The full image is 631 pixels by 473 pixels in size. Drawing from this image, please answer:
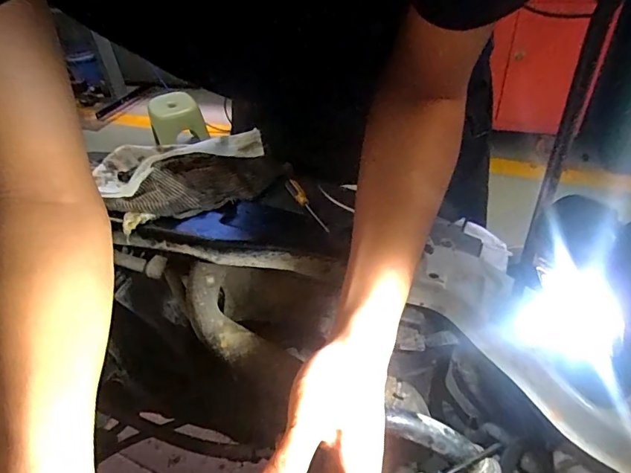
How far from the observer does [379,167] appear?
0.39m

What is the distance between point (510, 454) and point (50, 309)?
437 millimetres

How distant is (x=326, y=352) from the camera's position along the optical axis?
0.31 m

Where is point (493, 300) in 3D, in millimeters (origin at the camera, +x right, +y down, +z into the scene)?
(159, 57, 396)

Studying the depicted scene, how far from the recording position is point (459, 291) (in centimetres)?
40.9

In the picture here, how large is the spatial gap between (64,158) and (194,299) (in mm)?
191

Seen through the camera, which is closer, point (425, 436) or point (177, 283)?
point (425, 436)

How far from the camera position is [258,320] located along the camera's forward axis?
21.42 inches

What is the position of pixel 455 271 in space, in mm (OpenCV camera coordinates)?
(136, 35, 433)

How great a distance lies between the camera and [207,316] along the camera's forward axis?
0.46 m

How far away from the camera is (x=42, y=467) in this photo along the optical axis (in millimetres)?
241

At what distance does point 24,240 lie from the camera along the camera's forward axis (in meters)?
0.31

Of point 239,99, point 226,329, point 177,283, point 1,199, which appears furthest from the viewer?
point 239,99

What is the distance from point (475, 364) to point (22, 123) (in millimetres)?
429

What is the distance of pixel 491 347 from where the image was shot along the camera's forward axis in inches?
14.60

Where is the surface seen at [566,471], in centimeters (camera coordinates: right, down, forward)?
(19.2, 17.9, 33.8)

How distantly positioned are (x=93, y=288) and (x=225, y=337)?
0.520 feet

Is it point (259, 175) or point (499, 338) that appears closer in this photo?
point (499, 338)

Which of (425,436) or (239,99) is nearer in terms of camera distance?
(425,436)

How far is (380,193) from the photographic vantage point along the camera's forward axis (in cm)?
37.5

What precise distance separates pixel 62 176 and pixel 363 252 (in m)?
0.24

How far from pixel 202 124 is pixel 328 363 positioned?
210.7cm

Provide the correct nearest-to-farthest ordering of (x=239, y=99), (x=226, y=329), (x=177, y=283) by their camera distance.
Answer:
(x=226, y=329) → (x=177, y=283) → (x=239, y=99)
